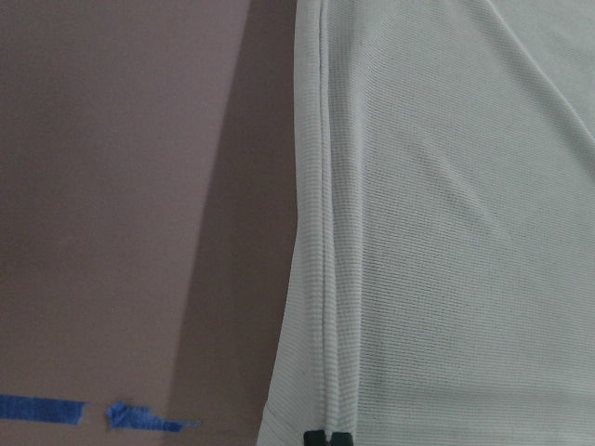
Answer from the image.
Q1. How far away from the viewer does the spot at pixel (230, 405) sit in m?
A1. 0.220

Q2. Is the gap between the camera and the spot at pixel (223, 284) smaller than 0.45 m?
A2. Yes.

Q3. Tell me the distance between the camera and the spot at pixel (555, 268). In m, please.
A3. 0.299

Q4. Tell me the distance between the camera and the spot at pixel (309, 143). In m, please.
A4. 0.196

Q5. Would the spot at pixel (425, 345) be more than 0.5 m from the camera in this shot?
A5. No.

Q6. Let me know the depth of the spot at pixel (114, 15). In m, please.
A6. 0.231

